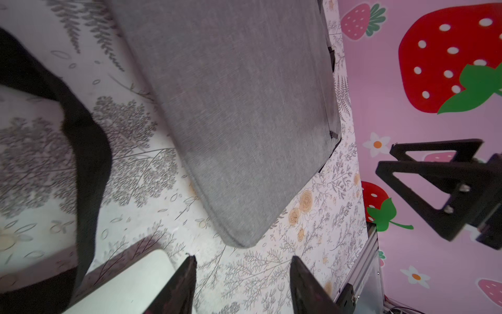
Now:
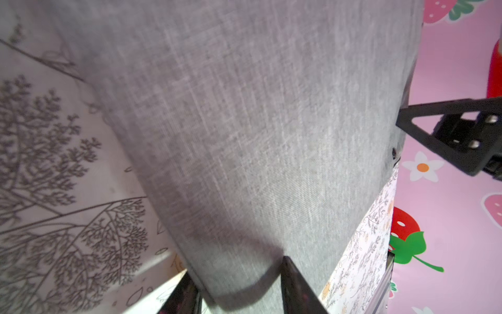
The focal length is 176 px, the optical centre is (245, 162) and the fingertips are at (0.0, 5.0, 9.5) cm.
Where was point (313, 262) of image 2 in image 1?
[264, 190]
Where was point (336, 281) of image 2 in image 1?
[309, 230]
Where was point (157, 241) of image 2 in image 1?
[182, 170]
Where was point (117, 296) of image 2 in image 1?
[166, 194]
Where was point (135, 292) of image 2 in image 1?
[174, 195]
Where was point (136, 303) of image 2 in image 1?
[174, 201]
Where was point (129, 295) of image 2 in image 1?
[171, 195]
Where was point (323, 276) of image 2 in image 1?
[275, 205]
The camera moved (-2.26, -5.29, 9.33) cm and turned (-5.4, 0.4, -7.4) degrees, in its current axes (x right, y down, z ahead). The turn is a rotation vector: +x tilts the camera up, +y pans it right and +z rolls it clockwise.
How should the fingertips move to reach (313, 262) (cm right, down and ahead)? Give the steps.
Match in image 1: (264, 190)
Lens distortion: small
With the camera's turn undone = (264, 190) rotated by (5.4, -0.4, 7.4) degrees = (260, 175)
Parallax in y = 175 − 262 = -87 px
Pixels from centre = 175 − 162 = 13 px
Depth = (focal length × move down − pixels from centre × move ahead) ÷ parallax = (176 × (-5.29) − 13 × 9.33) ÷ (-87) = (-931.04 − 121.29) ÷ (-87) = -1052.33 ÷ (-87) = 12.1 cm
Right of the camera ≈ 4.7 cm
Down from the camera ≈ 6.4 cm
From the fingertips = (right, down, depth) − fingertips = (4.7, 6.4, 12.1) − (0.0, 5.0, 9.5) = (4.7, 1.4, 2.6) cm
Is that point where the fingertips would close? no
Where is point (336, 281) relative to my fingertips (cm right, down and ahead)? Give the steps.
Match in image 1: (309, 230)
Lens distortion: small
With the camera's turn undone = (309, 230) rotated by (5.4, -0.4, 7.4) degrees = (298, 219)
Parallax in y = 219 − 281 = -62 px
Pixels from centre = 219 − 162 = 57 px
Depth = (focal length × move down − pixels from centre × move ahead) ÷ parallax = (176 × (-5.29) − 57 × 9.33) ÷ (-62) = (-931.04 − 531.81) ÷ (-62) = -1462.85 ÷ (-62) = 23.6 cm
Right of the camera ≈ 12.4 cm
Down from the camera ≈ 15.0 cm
From the fingertips = (right, down, depth) − fingertips = (12.4, 15.0, 23.6) − (0.0, 5.0, 9.5) = (12.4, 10.0, 14.1) cm
Is that point where the fingertips would close? no
